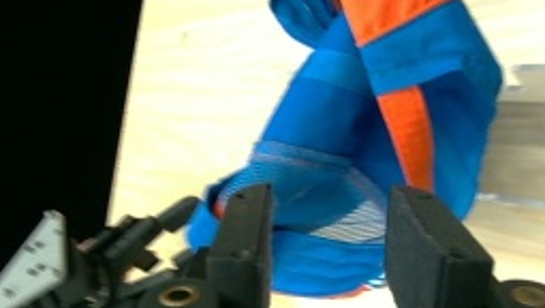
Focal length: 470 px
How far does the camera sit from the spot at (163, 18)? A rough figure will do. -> Approximately 59 centimetres.
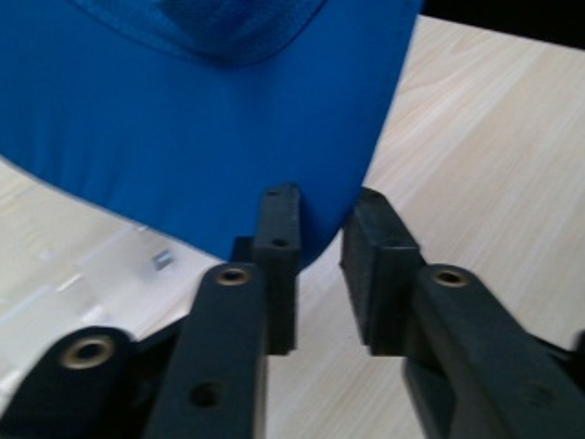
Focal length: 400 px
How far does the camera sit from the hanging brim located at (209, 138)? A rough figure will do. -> Approximately 15 centimetres.
